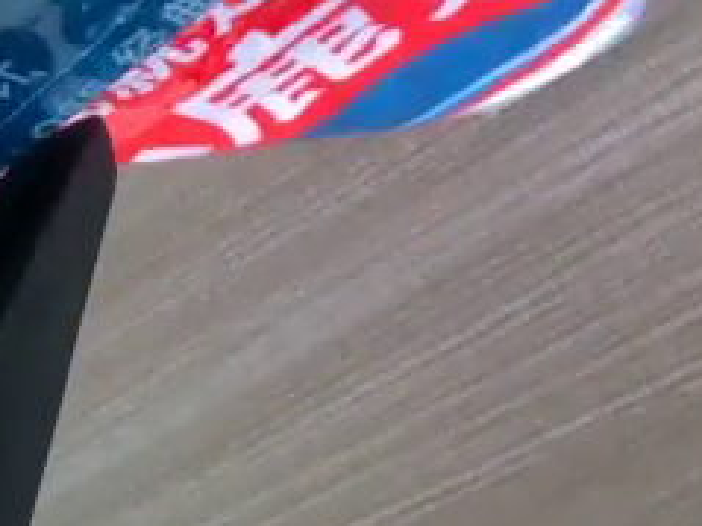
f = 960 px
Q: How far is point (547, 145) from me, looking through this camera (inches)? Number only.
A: 9.4
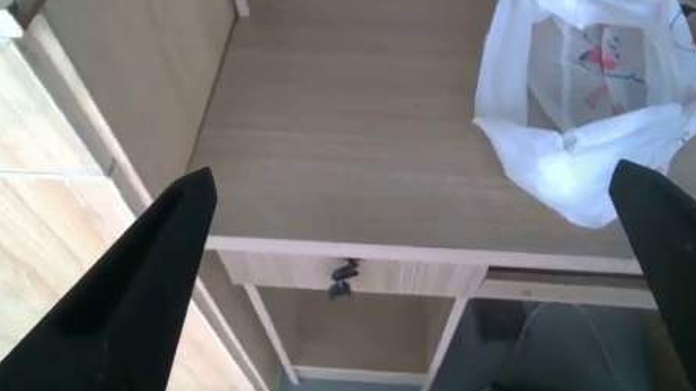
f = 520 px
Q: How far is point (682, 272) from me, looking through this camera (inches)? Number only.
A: 3.8
